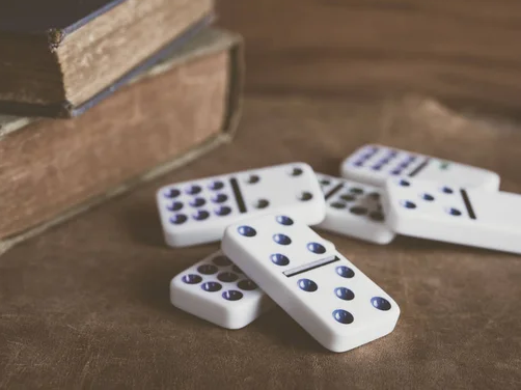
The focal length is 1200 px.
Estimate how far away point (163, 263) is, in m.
0.322
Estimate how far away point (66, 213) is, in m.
0.342
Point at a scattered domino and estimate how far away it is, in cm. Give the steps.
Pixel: (311, 281)
Opposite edges: (232, 225), (384, 335)
Apparent size = sqrt((384 - 232)^2 + (335 - 225)^2) = 188 px
Actual size ≈ 4.6 cm
Depth = focal length * actual size / apparent size = 1200 * 4.6 / 188 = 29.4 cm
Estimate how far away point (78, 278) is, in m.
0.315
